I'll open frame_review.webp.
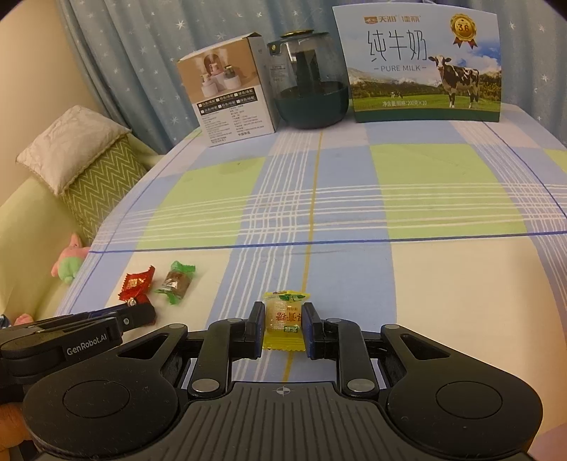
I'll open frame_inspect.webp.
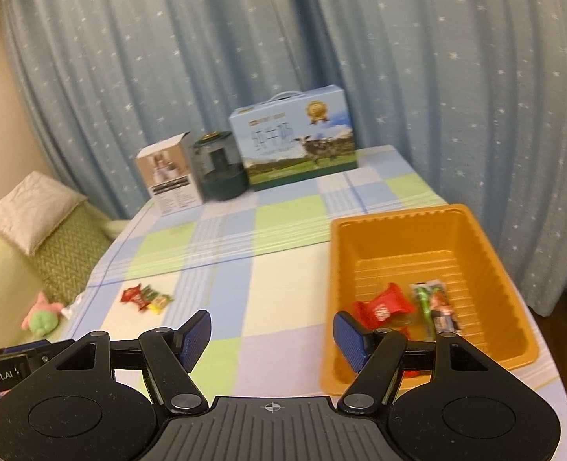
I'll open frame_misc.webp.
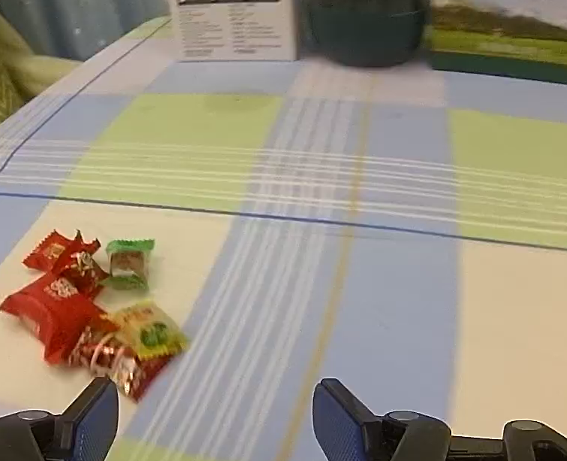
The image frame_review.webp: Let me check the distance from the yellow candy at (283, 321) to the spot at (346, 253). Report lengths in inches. I'd say 4.2 inches.
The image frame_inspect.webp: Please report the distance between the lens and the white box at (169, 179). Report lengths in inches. Roughly 28.9 inches.
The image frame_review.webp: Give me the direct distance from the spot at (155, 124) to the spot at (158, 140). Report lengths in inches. It's about 3.6 inches.
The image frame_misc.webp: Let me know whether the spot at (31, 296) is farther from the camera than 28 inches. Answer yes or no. No
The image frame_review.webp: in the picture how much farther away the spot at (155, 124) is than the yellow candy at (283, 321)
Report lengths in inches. The spot at (155, 124) is farther by 38.4 inches.
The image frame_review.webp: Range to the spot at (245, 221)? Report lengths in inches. Somewhere near 11.3 inches.
